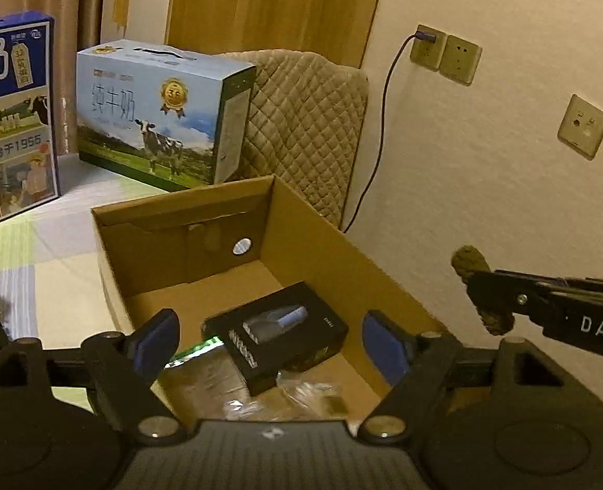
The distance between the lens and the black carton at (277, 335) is 14.6 inches.
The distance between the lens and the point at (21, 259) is 16.0 inches.
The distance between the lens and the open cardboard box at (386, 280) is 13.6 inches.
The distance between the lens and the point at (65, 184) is 21.5 inches.
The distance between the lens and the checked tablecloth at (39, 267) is 16.1 inches.
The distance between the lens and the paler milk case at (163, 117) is 20.6 inches.
